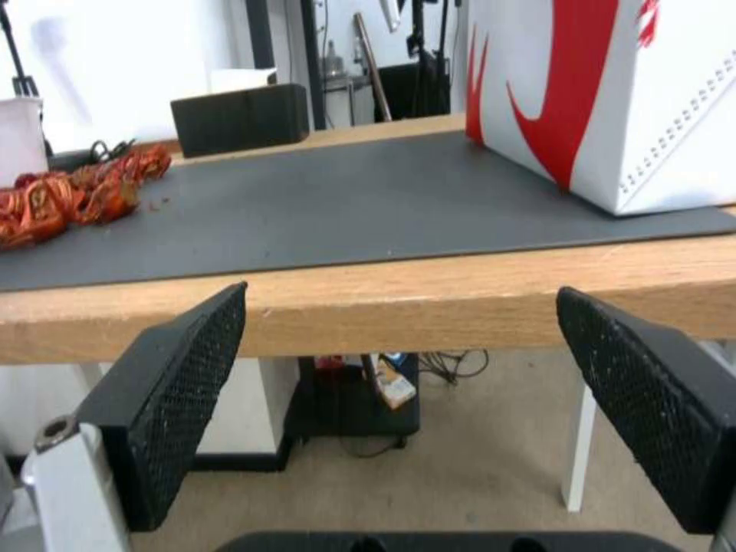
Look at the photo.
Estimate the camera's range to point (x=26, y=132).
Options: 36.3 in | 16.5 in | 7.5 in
16.5 in
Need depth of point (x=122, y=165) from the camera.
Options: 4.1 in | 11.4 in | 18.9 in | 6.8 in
18.9 in
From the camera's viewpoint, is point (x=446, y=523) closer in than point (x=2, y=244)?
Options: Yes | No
No
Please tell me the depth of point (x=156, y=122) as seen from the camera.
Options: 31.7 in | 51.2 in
31.7 in
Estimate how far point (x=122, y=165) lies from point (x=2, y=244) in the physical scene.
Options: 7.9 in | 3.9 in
7.9 in
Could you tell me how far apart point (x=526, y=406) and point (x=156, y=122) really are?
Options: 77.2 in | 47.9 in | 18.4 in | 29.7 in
47.9 in
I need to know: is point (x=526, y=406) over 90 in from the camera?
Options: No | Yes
No
